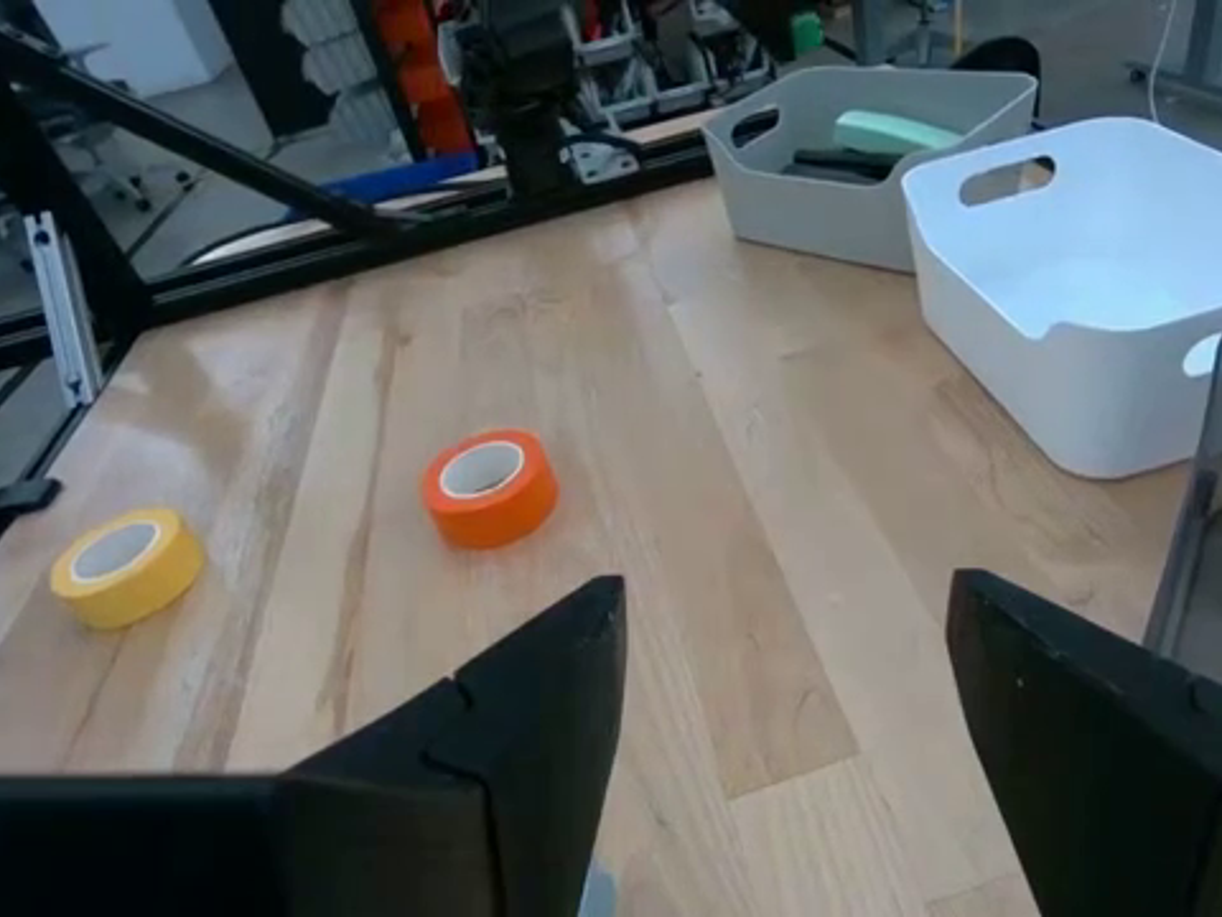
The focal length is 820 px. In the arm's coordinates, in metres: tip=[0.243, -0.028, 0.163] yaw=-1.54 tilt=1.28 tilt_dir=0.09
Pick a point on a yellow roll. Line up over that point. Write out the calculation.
Yellow roll: at (128, 564)
Where the gripper would land: below the picture
Error right in the picture ≈ -0.318 m
Error up in the picture ≈ 0.205 m
Picture right, in the arm's axes = (cos(yaw), sin(yaw)) = (cos(-1.54), sin(-1.54)) = (0.031, -1.000)
Picture up, in the arm's axes = (-sin(yaw), cos(yaw)) = (1.000, 0.031)
Move = error right * picture right + error up * picture up = -0.318 * (0.031, -1.000) + 0.205 * (1.000, 0.031) = (0.195, 0.324) m
Target = tip + move = (0.243, -0.028) + (0.195, 0.324) = (0.438, 0.296) m
Length of the move = sqrt(0.195^2 + 0.324^2) = 0.378 m
Lined up before moving (within 0.02 m)? 0.378 >= 0.02, so no
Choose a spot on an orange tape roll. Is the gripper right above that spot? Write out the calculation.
Orange tape roll: at (490, 480)
Where the gripper would land: below the picture
Error right in the picture ≈ -0.148 m
Error up in the picture ≈ 0.244 m
Picture right, in the arm's axes = (cos(yaw), sin(yaw)) = (cos(-1.54), sin(-1.54)) = (0.031, -1.000)
Picture up, in the arm's axes = (-sin(yaw), cos(yaw)) = (1.000, 0.031)
Move = error right * picture right + error up * picture up = -0.148 * (0.031, -1.000) + 0.244 * (1.000, 0.031) = (0.239, 0.156) m
Target = tip + move = (0.243, -0.028) + (0.239, 0.156) = (0.482, 0.128) m
Length of the move = sqrt(0.239^2 + 0.156^2) = 0.285 m
Lined up (within 0.02 m)? 0.285 >= 0.02, so no
